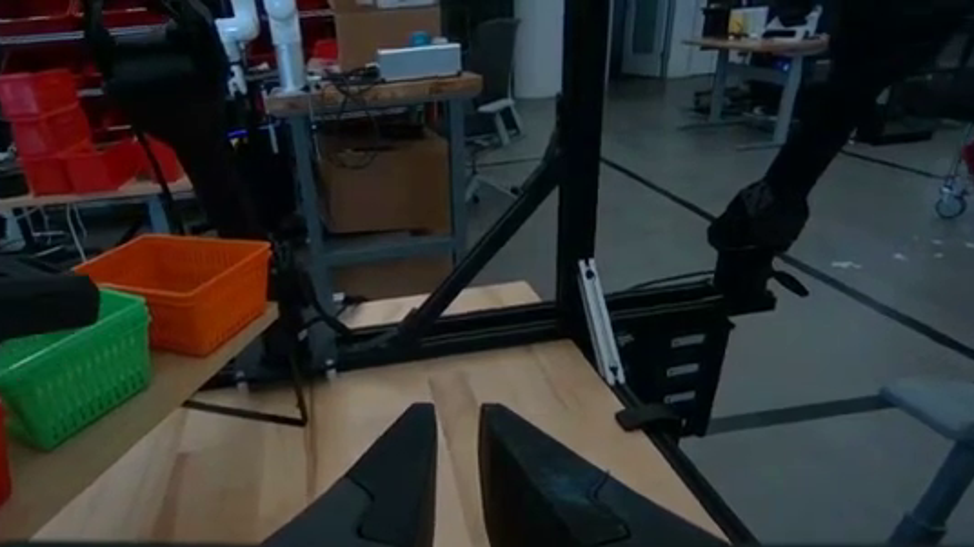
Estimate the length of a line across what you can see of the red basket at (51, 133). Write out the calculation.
Actual size ~ 23.7 cm
Opposite edges: (15, 141), (88, 121)
Size in pixels = sqrt((88 - 15)**2 + (141 - 121)**2) = 76 px
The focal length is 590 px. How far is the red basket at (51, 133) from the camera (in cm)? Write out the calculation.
Distance from the camera = focal length * actual size / size in pixels = 590 * 23.7 / 76 = 184.0 cm
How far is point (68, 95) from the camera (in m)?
1.970
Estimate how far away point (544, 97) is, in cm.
508.4
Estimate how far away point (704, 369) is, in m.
0.803
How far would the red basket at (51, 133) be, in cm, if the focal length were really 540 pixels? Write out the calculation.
Distance from the camera = focal length * actual size / size in pixels = 540 * 23.7 / 76 = 168.4 cm
